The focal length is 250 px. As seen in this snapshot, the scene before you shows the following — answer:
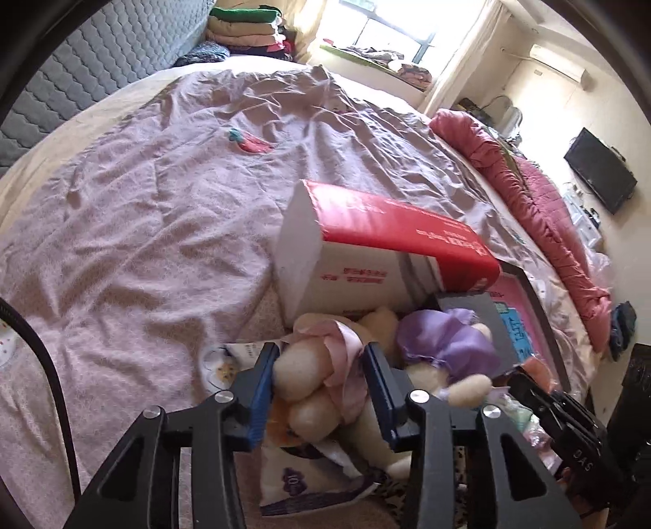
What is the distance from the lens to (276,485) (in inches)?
3.59

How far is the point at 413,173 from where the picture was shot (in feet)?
1.42

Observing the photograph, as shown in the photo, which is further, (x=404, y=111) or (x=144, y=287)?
(x=404, y=111)

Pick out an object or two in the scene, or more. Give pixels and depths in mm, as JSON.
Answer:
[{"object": "pink ribbon", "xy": [346, 366], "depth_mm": 103}, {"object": "red-and-white carton", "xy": [366, 252], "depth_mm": 128}, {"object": "bed", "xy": [163, 204], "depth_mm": 185}]

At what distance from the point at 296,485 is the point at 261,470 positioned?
0.02 metres

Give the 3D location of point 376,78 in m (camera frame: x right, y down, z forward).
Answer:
(0.596, -2.297, 2.037)

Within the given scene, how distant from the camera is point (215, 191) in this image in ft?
0.71

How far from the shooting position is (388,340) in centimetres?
14.0

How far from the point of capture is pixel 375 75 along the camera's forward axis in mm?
2001

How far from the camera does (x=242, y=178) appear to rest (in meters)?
0.25

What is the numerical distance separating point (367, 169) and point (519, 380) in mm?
356

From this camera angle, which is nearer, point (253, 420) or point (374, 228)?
point (253, 420)

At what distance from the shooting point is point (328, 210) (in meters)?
0.13

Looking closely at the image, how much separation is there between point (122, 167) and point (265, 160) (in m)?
0.18

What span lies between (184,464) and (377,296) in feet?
0.49

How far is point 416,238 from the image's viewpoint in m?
0.15

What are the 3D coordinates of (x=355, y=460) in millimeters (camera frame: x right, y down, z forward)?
(16, 89, 103)
